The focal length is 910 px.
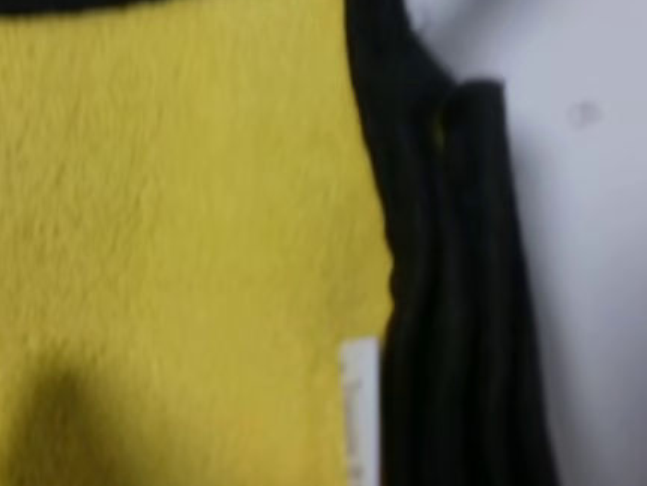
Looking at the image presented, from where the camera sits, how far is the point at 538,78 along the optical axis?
20.2 cm

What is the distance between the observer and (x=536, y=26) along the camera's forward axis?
0.676ft

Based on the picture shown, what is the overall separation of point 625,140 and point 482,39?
37 millimetres

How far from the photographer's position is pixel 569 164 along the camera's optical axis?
19.8cm

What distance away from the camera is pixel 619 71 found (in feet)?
0.68

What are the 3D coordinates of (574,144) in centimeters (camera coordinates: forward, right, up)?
(19.9, 5.3, 2.1)

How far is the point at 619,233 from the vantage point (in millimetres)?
195

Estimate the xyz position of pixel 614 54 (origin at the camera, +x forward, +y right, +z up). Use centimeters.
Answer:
(20.7, 6.4, 4.2)

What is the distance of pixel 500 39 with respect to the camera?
0.669 feet

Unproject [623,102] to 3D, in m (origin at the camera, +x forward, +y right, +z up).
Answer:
(0.204, 0.065, 0.031)

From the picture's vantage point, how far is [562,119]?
200 millimetres

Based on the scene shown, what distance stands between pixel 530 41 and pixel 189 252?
0.10m

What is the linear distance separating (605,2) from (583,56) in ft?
0.05

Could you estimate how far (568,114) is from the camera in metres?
0.20

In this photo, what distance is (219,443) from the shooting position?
0.484ft
